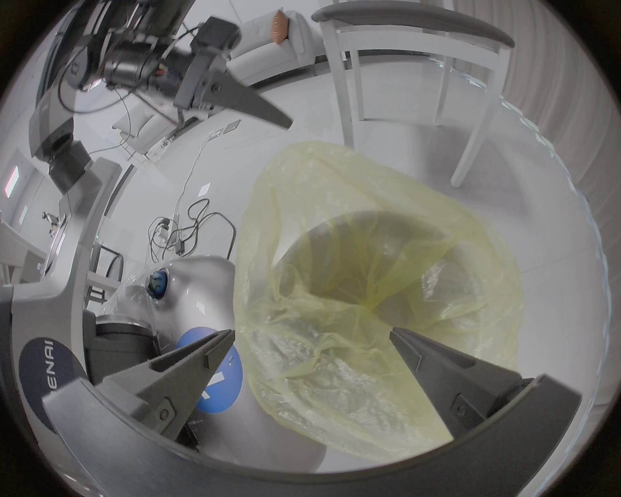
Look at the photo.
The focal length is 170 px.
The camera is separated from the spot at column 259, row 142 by 75.5 centimeters.
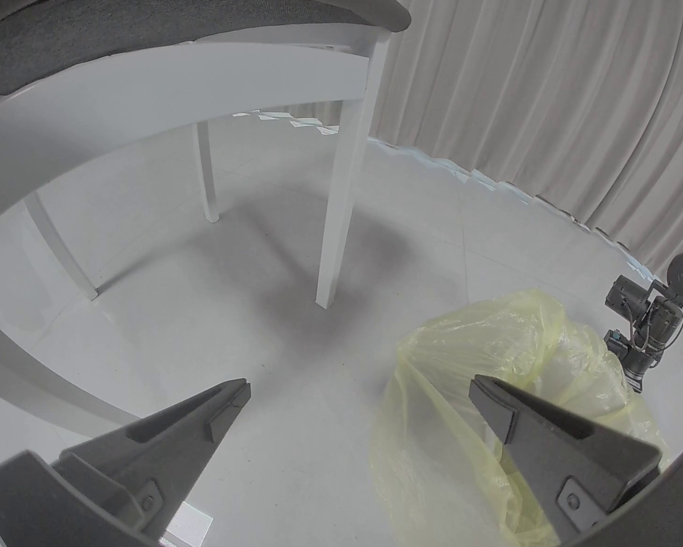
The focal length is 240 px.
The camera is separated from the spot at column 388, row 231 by 65.0 centimeters.
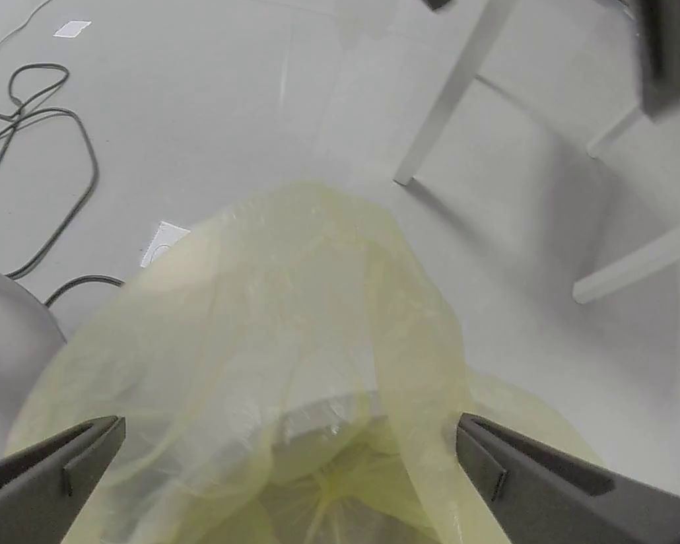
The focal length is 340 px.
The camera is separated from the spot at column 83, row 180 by 38.1 centimeters.
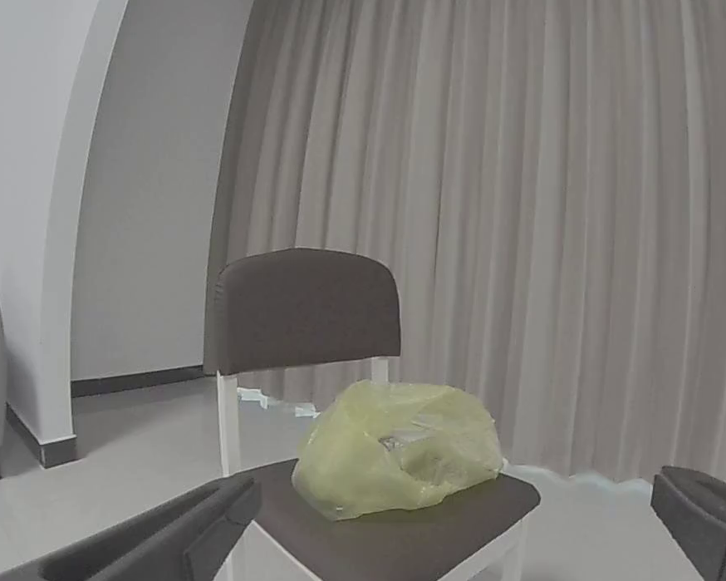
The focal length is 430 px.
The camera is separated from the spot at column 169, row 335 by 256.7 centimeters.
